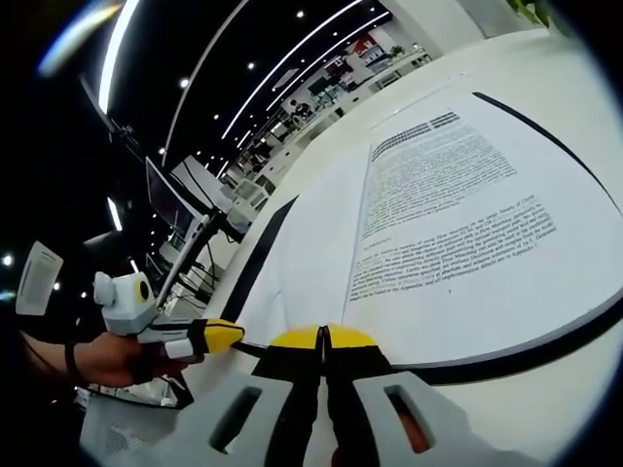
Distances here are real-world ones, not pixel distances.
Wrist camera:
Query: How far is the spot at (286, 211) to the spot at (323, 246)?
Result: 0.24m.
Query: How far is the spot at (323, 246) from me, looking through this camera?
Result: 0.20m.
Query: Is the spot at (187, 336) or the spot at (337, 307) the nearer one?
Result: The spot at (337, 307).
